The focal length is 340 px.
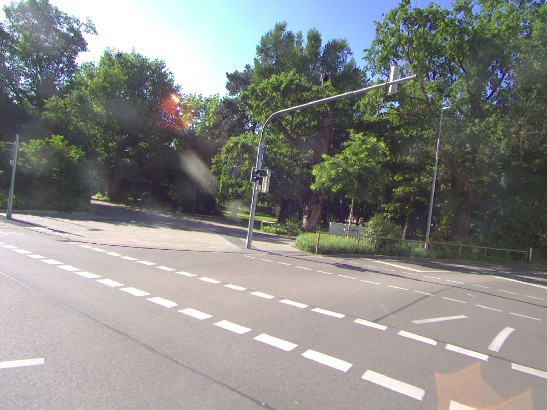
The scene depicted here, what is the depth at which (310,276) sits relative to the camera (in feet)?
29.2

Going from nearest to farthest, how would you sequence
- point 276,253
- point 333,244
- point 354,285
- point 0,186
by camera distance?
point 354,285
point 276,253
point 333,244
point 0,186

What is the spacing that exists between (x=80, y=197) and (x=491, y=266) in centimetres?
2471

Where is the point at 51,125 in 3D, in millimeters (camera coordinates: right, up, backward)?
(-14751, 5098, -22634)

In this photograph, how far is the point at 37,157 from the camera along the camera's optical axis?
1909 cm

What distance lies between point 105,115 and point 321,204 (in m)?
35.1

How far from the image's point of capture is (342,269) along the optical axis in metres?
10.9

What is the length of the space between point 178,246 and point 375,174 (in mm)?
10793

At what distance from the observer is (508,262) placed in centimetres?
2231

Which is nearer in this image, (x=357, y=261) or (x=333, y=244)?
(x=357, y=261)

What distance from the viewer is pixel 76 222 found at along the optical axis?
16077 mm

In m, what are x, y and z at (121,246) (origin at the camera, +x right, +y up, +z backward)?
(-4.68, -1.26, -10.42)

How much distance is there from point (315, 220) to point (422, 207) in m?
28.5

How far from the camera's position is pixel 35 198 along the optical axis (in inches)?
733

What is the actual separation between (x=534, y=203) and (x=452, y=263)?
12109 mm

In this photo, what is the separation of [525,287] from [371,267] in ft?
17.6

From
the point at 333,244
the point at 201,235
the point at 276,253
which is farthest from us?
the point at 201,235

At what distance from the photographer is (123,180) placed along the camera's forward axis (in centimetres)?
4936

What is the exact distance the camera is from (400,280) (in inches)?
392

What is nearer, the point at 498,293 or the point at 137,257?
the point at 137,257

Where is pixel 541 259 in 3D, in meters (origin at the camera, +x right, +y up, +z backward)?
(21.62, -4.24, -27.00)

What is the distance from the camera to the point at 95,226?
15356 millimetres

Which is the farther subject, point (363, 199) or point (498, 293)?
point (363, 199)
